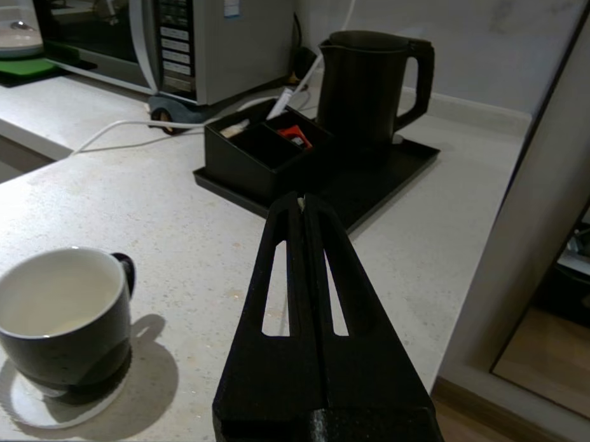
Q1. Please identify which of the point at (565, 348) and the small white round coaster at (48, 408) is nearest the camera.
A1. The small white round coaster at (48, 408)

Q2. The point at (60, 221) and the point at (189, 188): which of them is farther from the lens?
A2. The point at (189, 188)

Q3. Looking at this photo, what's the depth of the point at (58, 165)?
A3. 60.4 centimeters

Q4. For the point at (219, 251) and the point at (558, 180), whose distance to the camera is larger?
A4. The point at (558, 180)

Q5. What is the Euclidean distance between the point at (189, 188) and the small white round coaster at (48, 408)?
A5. 34.2 centimeters

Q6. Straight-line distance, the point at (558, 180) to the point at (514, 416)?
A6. 77.6 centimeters

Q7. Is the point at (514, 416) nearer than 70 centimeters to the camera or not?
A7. No

